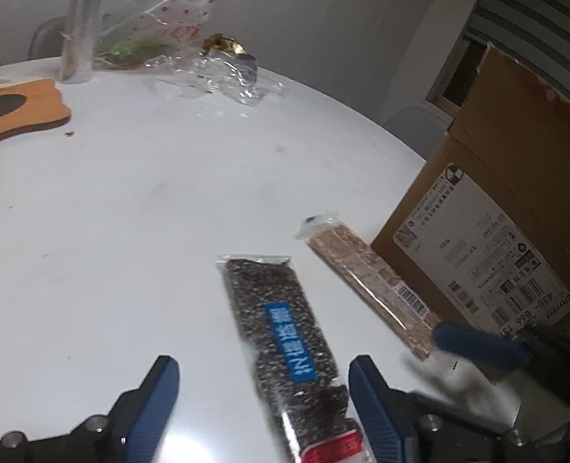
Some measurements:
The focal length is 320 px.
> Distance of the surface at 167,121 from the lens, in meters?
0.313m
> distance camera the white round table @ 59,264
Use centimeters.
13.8cm
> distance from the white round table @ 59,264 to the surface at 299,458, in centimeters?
15.4cm
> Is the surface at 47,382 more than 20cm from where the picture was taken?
nope
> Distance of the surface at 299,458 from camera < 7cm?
nope
